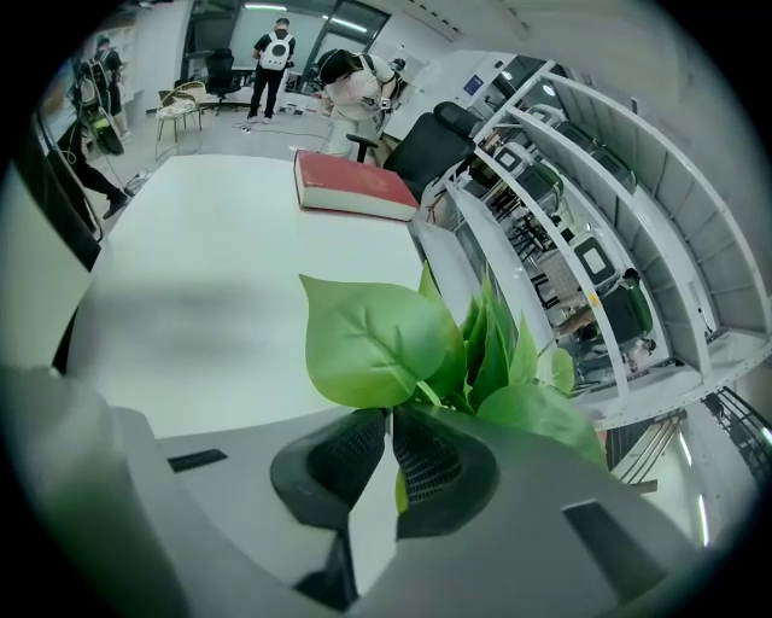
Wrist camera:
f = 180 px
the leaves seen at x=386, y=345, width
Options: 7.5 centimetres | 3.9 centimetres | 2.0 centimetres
7.5 centimetres
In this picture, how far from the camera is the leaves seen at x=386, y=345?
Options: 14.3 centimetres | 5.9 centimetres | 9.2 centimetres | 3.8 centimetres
9.2 centimetres
